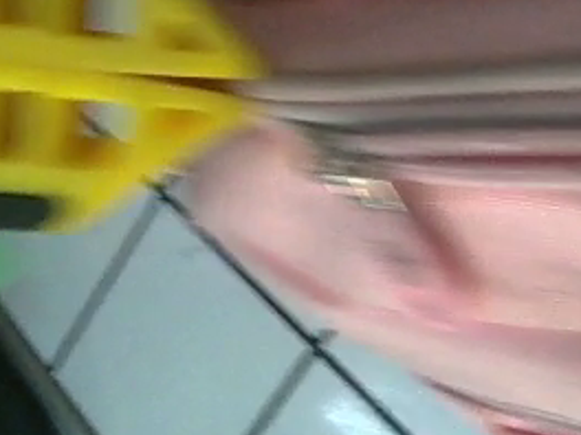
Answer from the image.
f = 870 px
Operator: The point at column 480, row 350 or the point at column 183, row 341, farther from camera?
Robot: the point at column 183, row 341
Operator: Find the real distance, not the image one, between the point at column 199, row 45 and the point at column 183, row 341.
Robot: 22.7 centimeters
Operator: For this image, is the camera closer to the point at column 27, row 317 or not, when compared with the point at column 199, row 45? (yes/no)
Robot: no
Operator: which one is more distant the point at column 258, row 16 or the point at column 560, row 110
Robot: the point at column 258, row 16
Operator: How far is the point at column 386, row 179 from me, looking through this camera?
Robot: 13.8 centimeters
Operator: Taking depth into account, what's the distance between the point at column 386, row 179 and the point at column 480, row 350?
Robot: 4.1 centimeters
